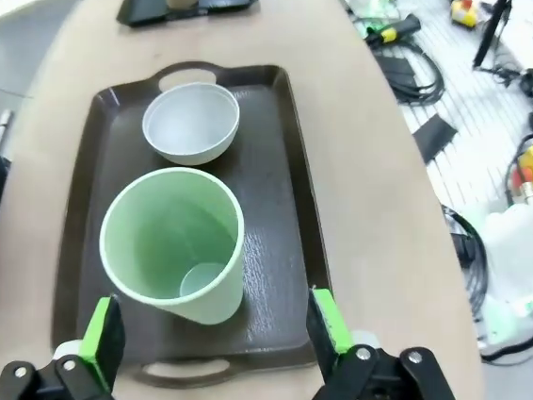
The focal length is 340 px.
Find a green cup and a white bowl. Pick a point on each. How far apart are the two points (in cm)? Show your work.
Green cup: pixel (172, 244), depth: about 28.3 cm
White bowl: pixel (191, 123), depth: about 42.7 cm
Difference in the image plane: about 13.8 cm
Depth difference = 42.7 - 28.3 = 14.4 cm
Total distance = sqrt(difference in the image plane^2 + depth difference^2) = sqrt(13.8^2 + 14.4^2) = 19.9 cm
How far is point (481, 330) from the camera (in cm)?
39.3
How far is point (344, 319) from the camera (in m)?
0.318
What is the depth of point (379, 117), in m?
0.436
